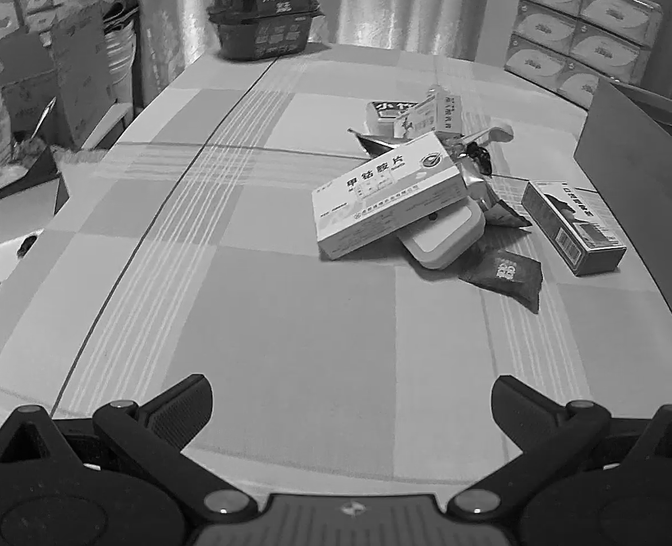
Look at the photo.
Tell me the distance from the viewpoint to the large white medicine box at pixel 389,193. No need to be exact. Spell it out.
thirty-three centimetres

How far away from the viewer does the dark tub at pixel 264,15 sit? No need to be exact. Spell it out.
sixty-two centimetres

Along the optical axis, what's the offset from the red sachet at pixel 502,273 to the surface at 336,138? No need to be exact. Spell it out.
seventeen centimetres

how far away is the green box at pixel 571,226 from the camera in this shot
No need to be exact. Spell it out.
thirty-six centimetres

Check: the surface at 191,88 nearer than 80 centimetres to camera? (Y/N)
Y

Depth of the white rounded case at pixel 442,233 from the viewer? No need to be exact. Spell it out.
thirty-three centimetres

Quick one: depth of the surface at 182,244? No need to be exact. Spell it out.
thirty-five centimetres

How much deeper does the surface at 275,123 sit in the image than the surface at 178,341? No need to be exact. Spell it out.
twenty-three centimetres

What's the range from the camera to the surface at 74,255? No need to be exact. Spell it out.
thirty-four centimetres

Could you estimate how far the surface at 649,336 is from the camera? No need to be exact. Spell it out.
thirty centimetres

